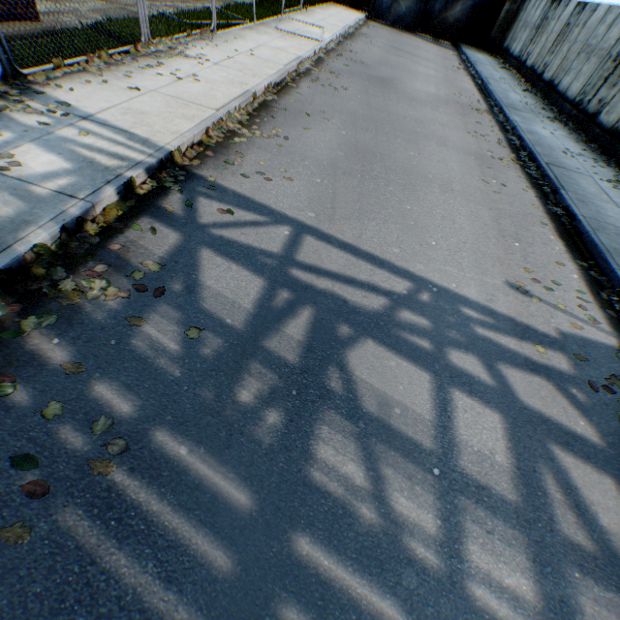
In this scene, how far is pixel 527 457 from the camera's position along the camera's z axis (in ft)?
9.59

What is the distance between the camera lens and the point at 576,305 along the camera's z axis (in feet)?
15.5

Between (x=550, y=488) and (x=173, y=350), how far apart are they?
3.64 meters

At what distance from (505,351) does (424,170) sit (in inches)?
190

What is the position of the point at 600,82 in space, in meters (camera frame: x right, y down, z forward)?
(10.85, -8.50, 11.59)

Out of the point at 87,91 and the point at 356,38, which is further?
the point at 356,38

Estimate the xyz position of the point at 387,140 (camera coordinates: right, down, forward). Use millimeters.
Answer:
(1898, -4167, 7641)

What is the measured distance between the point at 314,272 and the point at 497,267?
309 cm

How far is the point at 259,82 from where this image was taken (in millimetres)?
7887

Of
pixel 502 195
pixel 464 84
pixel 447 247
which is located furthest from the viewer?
pixel 464 84

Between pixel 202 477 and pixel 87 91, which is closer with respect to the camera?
pixel 202 477

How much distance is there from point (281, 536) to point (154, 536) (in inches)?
32.8

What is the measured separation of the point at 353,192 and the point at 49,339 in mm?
4820

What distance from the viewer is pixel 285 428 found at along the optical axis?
2.64m

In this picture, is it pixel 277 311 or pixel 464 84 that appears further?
pixel 464 84

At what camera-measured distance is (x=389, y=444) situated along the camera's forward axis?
2.74m

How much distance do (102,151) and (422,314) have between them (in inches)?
196

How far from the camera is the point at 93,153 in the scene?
171 inches

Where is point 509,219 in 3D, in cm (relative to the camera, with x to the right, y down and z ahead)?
(397, -181, 618)

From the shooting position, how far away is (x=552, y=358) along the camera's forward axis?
3.86m

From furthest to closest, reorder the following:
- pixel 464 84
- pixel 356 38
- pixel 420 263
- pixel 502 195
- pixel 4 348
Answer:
pixel 356 38, pixel 464 84, pixel 502 195, pixel 420 263, pixel 4 348

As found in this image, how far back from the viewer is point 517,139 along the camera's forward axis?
10.0 m

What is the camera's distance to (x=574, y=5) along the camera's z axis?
15078mm
